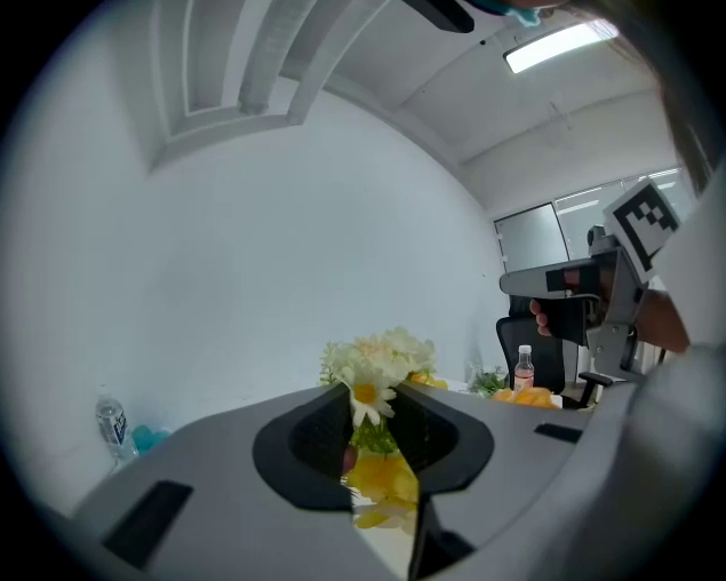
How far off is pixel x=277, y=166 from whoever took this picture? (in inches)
21.6 in
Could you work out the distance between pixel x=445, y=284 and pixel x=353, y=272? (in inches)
26.5 in
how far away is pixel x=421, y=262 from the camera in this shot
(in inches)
36.6 in
